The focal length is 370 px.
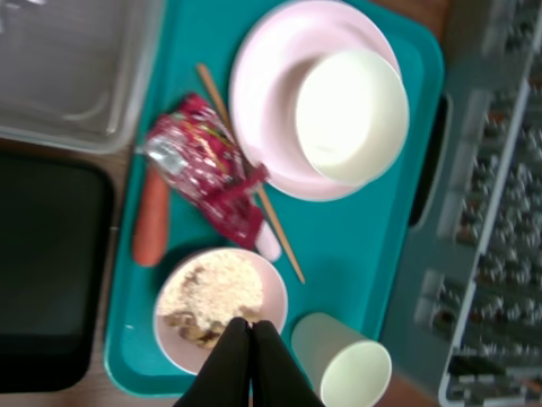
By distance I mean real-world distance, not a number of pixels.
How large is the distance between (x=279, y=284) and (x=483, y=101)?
27.1 centimetres

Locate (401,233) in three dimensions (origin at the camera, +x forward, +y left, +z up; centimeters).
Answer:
(42.6, -14.8, -3.4)

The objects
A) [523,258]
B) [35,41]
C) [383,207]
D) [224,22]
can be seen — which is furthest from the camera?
[523,258]

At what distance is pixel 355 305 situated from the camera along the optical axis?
0.435 meters

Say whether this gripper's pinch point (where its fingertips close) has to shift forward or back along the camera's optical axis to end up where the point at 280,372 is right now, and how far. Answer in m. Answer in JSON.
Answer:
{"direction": "back", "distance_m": 0.030}

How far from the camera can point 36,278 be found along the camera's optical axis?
296 mm

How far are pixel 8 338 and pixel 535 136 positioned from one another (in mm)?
620

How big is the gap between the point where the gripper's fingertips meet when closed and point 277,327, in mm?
263

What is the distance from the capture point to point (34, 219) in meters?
0.288

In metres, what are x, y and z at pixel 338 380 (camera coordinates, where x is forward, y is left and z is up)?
(0.353, -0.064, -0.169)

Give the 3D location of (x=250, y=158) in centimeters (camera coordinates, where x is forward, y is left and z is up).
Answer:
(33.3, 1.9, 4.0)

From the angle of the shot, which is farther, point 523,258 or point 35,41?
point 523,258

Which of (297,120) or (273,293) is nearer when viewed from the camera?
(297,120)

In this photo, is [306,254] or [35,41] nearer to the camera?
[35,41]

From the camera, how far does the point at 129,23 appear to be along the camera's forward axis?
29.1 cm

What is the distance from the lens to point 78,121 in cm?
28.8

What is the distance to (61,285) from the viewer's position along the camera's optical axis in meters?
0.304

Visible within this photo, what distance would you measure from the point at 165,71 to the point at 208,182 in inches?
3.99

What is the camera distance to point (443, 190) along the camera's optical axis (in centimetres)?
39.8

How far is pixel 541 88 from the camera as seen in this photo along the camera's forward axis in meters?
0.475

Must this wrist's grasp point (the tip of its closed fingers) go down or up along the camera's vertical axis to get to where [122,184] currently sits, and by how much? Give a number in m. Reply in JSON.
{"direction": "up", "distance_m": 0.050}

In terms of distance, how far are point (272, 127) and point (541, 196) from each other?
0.394m

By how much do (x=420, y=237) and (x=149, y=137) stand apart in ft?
0.994

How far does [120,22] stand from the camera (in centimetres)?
28.9

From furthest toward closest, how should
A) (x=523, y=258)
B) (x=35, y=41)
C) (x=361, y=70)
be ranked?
(x=523, y=258) → (x=361, y=70) → (x=35, y=41)

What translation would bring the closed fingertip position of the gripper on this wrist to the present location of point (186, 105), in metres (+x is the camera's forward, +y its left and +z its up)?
(0.200, 0.063, 0.113)

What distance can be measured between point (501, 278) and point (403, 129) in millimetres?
287
